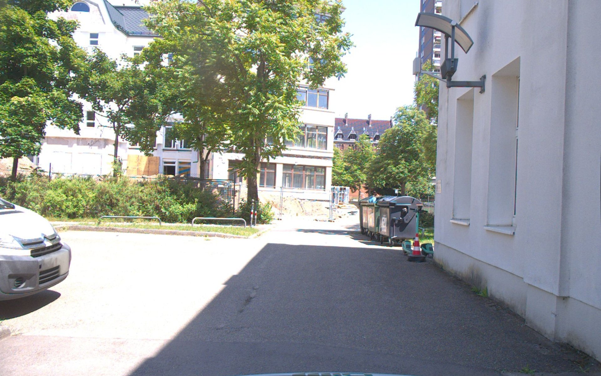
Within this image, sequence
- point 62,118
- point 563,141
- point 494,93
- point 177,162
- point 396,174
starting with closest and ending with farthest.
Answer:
point 563,141, point 494,93, point 62,118, point 177,162, point 396,174

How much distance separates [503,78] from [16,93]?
761 inches

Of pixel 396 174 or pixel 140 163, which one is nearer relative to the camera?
pixel 140 163

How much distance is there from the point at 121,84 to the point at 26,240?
15970mm

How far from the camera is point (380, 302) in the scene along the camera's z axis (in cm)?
702

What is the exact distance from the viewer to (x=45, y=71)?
68.2ft

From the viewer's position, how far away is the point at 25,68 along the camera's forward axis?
72.6ft

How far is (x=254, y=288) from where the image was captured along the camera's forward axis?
7.81 m

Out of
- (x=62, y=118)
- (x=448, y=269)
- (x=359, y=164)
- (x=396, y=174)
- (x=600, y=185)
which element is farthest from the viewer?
(x=359, y=164)

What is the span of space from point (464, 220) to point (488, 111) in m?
2.30

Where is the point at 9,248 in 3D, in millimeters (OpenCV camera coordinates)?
(-3238, 668, 5536)

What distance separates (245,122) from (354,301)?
15.3m

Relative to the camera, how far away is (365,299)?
7.17 meters

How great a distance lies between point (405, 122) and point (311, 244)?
53539 mm

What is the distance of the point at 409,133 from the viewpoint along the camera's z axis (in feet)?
206

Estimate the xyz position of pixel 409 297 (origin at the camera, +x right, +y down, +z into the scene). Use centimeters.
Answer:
(153, 157, 742)

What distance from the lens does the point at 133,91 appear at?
73.2 feet

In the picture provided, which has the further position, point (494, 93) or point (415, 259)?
point (415, 259)

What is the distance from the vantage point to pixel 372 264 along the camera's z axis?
35.0 feet

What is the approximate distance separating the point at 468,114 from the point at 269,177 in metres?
45.5

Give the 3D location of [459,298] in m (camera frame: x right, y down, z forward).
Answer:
(2.29, 1.61, 7.51)

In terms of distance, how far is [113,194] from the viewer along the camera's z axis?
2044cm

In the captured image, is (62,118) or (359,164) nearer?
(62,118)
